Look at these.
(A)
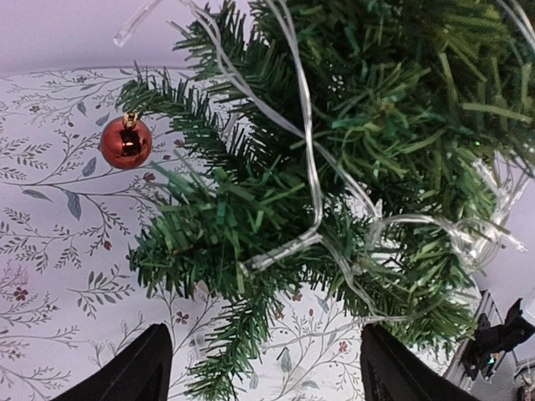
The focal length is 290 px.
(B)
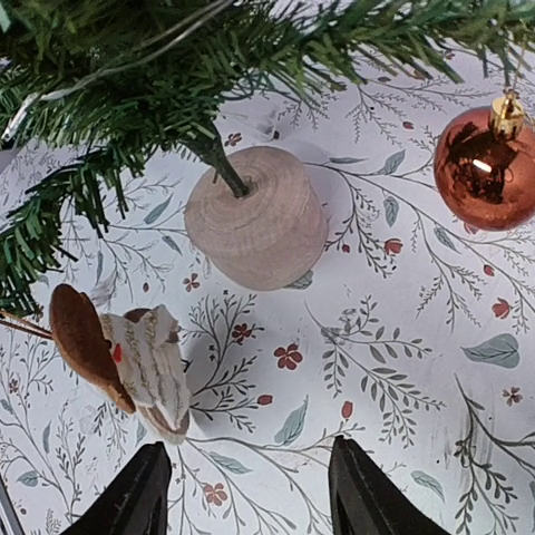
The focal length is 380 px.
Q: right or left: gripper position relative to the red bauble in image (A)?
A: Right.
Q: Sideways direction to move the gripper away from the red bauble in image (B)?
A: Left.
